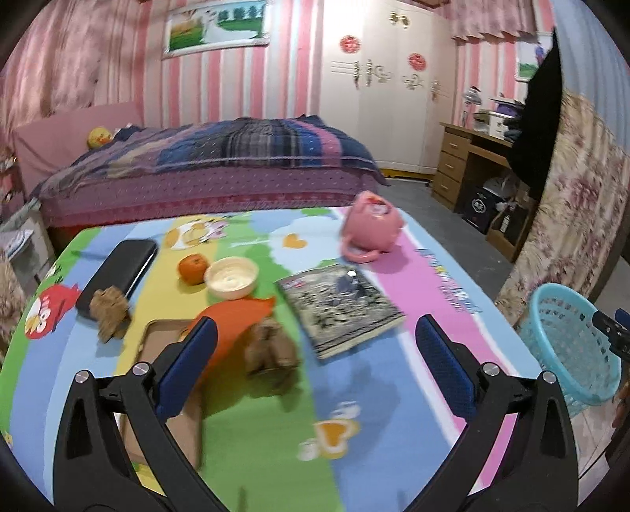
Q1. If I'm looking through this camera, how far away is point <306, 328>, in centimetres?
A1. Depth: 22.3cm.

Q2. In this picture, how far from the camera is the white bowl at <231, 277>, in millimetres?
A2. I'd estimate 272mm.

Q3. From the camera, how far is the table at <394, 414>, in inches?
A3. 6.2in or so.

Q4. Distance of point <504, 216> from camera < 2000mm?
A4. Yes

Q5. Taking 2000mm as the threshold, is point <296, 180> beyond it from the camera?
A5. No

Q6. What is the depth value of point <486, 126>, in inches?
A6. I'd estimate 62.0in.

